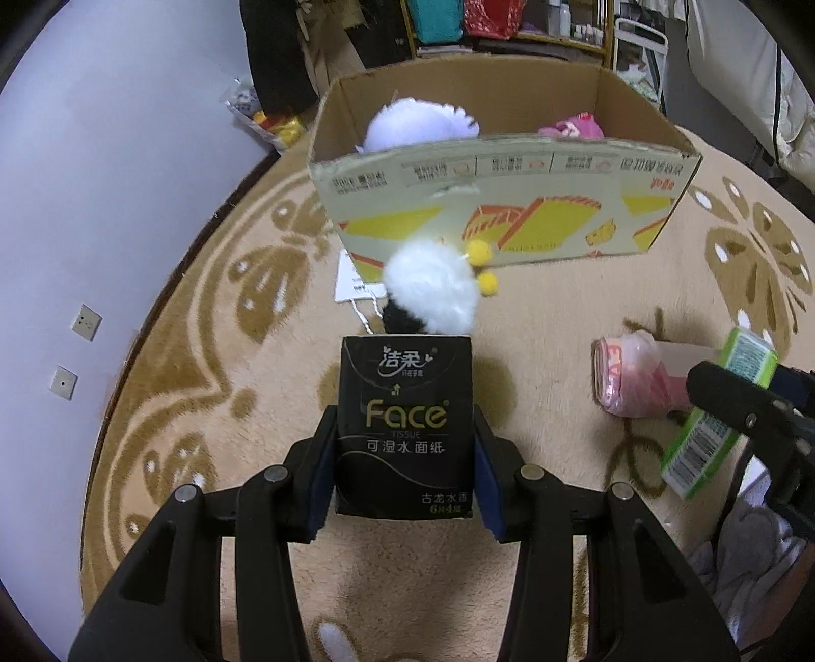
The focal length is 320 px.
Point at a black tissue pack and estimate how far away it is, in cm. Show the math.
Pixel: (406, 389)
Edges: (337, 427), (472, 427)
Apparent size = 472 − 337 = 135 px
True size ≈ 4.5 cm
Distance from the camera = focal length × true size ÷ apparent size = 320 × 4.5 ÷ 135 = 10.7 cm
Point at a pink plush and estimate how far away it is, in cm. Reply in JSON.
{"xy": [581, 125], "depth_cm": 19.7}
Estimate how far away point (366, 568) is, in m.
0.143
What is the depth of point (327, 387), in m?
0.196
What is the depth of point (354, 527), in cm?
15.5
